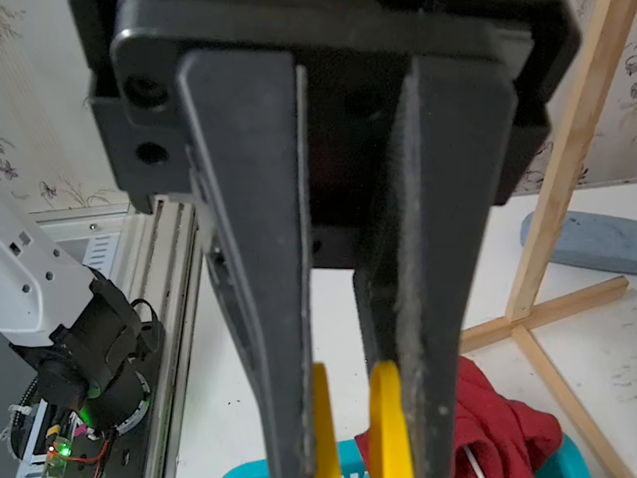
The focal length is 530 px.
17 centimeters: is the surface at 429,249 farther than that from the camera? no
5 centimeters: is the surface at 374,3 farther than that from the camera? yes
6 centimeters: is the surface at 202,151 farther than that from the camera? yes
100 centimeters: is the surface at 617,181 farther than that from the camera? no
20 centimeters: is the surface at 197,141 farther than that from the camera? no
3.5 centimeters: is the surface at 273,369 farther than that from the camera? yes
